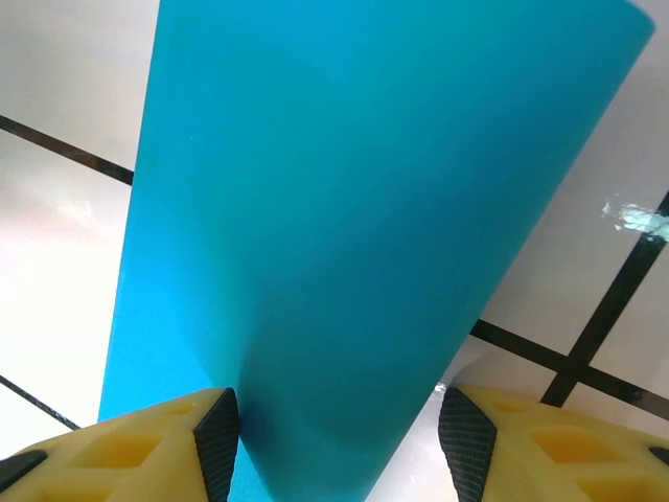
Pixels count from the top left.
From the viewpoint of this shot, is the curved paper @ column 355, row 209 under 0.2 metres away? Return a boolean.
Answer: true
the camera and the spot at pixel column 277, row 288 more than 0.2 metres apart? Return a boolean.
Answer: false
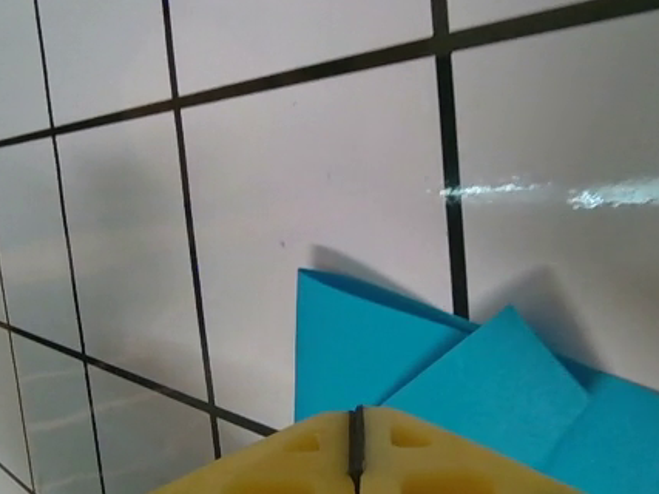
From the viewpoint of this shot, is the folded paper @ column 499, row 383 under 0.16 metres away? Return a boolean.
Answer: true
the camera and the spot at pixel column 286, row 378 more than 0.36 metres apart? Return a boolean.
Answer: false
